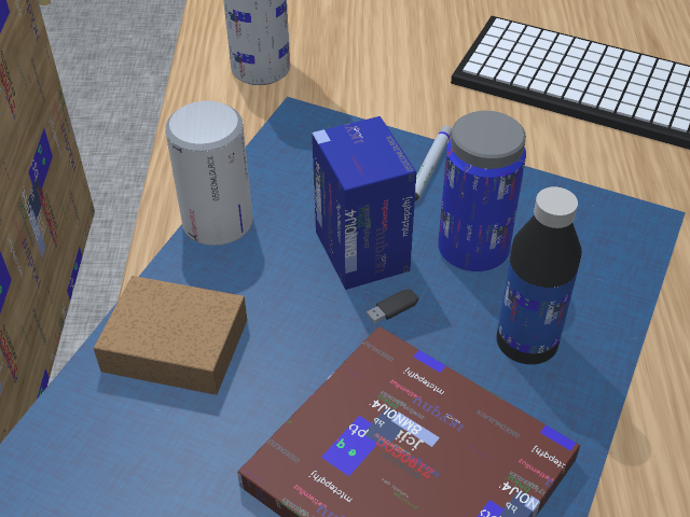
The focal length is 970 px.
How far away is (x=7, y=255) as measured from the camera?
139.4 cm

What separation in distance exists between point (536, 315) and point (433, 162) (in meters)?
0.255

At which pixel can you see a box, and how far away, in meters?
[363,200], 0.785 meters

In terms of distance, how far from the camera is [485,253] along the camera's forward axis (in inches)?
33.35

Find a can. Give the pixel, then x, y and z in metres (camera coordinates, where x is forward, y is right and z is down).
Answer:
[210,171], at (0.825, -0.114, -0.074)

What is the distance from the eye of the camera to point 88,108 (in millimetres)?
2073

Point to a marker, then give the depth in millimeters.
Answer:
(431, 159), 957 millimeters

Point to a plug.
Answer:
[392,305]

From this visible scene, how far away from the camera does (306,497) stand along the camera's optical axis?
69.3 centimetres

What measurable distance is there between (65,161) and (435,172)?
0.910 m

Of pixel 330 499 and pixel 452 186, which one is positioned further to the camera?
pixel 452 186

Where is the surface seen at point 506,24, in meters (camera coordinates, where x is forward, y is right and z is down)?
(1.113, 0.186, -0.271)

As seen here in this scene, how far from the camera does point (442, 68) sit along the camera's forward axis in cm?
108.4

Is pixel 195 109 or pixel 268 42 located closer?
pixel 195 109

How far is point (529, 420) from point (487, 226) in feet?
0.575

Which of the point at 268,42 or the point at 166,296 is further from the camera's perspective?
the point at 268,42

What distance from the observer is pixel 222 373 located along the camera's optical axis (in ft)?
2.576

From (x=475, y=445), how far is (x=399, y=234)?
20.1 cm

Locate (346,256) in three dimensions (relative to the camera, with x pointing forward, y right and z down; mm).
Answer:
(826, 1, -1)

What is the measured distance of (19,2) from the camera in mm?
1441

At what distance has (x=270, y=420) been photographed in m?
0.764
